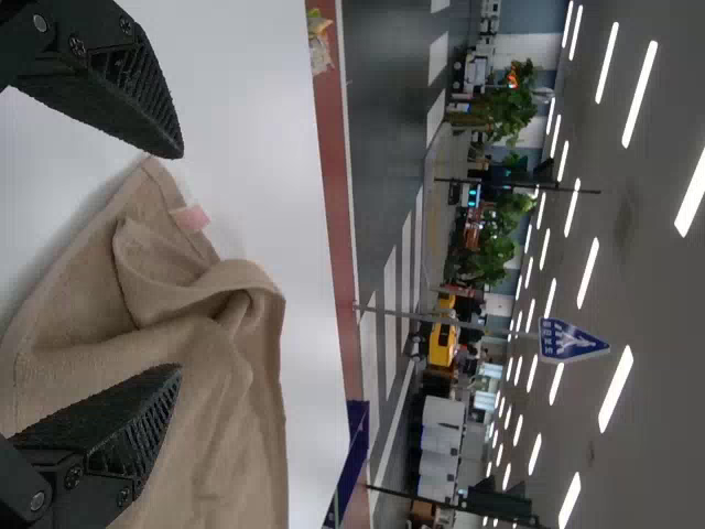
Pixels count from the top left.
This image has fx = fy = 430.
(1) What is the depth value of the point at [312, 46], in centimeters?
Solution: Roughly 182.7 cm.
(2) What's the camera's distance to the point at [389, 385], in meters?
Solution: 6.126 m from the camera.
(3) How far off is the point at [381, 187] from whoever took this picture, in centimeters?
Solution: Estimated at 437.3 cm.
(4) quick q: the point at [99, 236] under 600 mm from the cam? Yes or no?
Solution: yes
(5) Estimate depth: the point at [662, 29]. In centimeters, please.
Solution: It's roughly 498.8 cm from the lens.
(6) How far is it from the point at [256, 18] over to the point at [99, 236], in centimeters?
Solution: It's about 26.5 cm.
